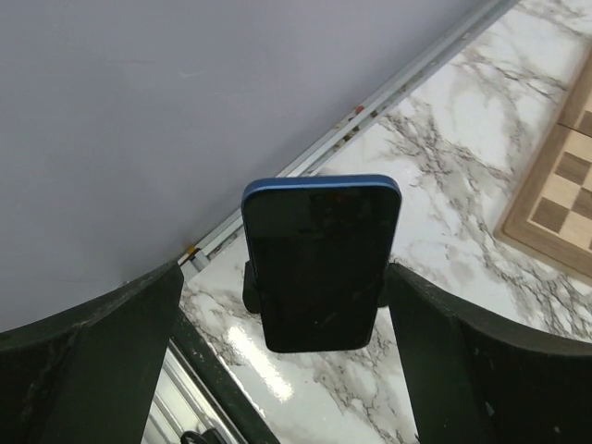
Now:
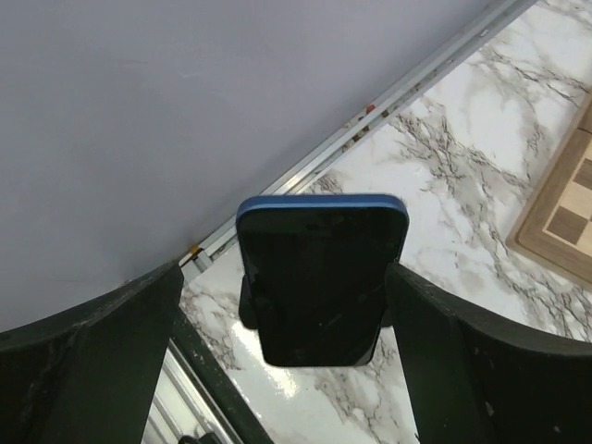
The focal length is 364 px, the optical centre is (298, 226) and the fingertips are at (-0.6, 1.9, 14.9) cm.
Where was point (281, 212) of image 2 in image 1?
[286, 193]
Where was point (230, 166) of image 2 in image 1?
[227, 165]
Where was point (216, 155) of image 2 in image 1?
[213, 154]
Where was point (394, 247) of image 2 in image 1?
[388, 226]
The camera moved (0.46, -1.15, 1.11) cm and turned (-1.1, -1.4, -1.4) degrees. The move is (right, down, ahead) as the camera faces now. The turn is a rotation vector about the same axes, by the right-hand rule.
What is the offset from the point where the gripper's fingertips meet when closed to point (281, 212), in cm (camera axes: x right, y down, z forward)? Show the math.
Same point in image 1: (286, 193)
Lens distortion: small
Corrected for the turn = (286, 193) rotated by (1.1, 1.4, 1.4) degrees = (296, 186)
Parallax in y = 186 - 212 = -26 px
Pixels from centre = 186 - 226 = -40 px
Depth = (focal length * move down - pixels from centre * move ahead) / parallax = (364 * (-1.15) - (-40) * 1.11) / (-26) = (-418.6 - (-44.4)) / (-26) = -374.2 / (-26) = 14.4 cm
Right of the camera = (x - centre x) * depth / focal length = (281 - 298) * 14.4 / 364 = -0.7 cm
Down from the camera = (y - centre y) * depth / focal length = (212 - 226) * 14.4 / 364 = -0.6 cm
From the fingertips = (right, down, depth) - fingertips = (-0.7, -0.6, 14.4) - (-0.6, 1.9, 14.9) = (-0.1, -2.5, -0.5) cm
Between the fingers? no
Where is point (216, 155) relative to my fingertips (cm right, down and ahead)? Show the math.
Same point in image 1: (213, 154)
Lens distortion: small
Corrected for the turn = (213, 154) rotated by (1.1, 1.4, 1.4) degrees = (224, 145)
Parallax in y = 145 - 155 = -10 px
Pixels from centre = 145 - 226 = -81 px
Depth = (focal length * move down - pixels from centre * move ahead) / parallax = (364 * (-1.15) - (-81) * 1.11) / (-10) = (-418.6 - (-89.91)) / (-10) = -328.69 / (-10) = 32.9 cm
Right of the camera = (x - centre x) * depth / focal length = (216 - 298) * 32.9 / 364 = -7.4 cm
Down from the camera = (y - centre y) * depth / focal length = (155 - 226) * 32.9 / 364 = -6.4 cm
From the fingertips = (right, down, depth) - fingertips = (-7.4, -6.4, 32.9) - (-0.6, 1.9, 14.9) = (-6.8, -8.3, 18.0) cm
Between the fingers? no
